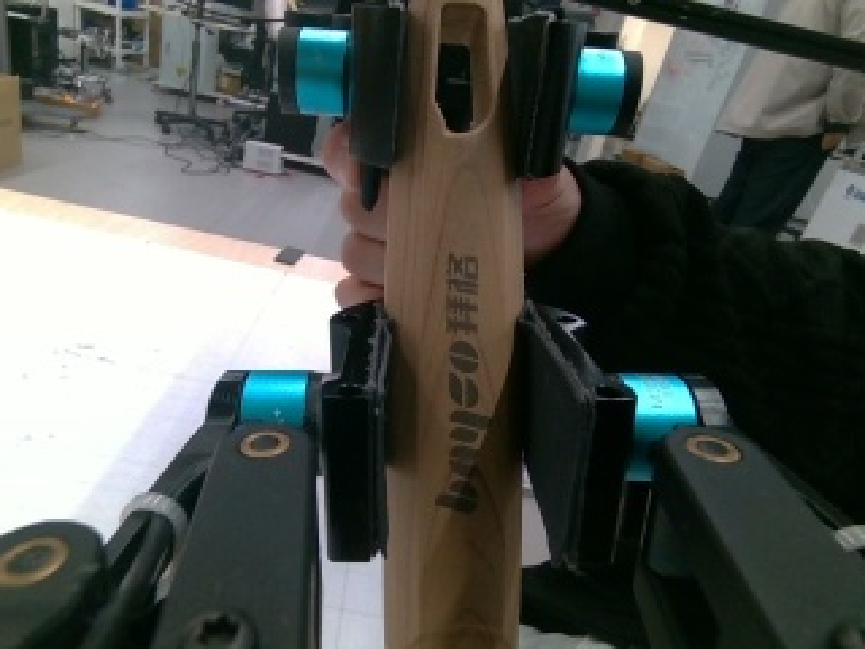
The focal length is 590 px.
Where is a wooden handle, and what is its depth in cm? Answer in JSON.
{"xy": [452, 201], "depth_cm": 9.0}
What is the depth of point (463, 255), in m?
0.09
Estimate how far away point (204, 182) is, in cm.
284.1
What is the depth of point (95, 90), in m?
3.68
